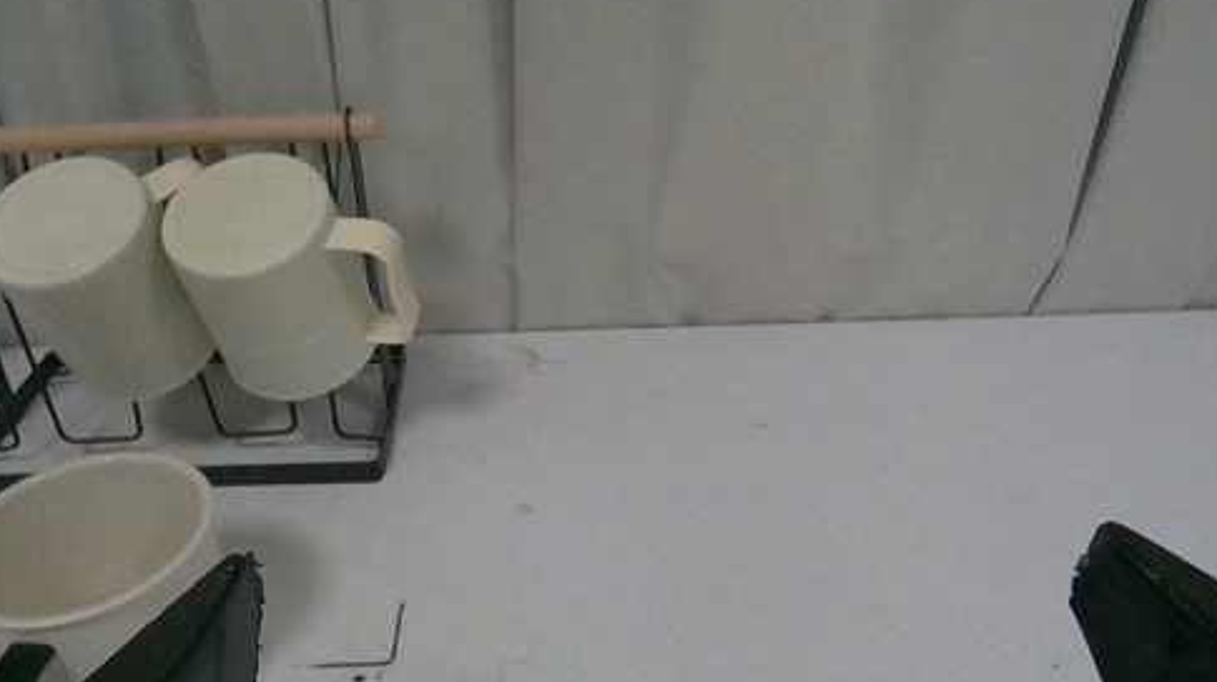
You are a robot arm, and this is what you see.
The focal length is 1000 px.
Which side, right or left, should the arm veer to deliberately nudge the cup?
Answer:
left
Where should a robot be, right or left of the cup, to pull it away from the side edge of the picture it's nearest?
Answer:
right
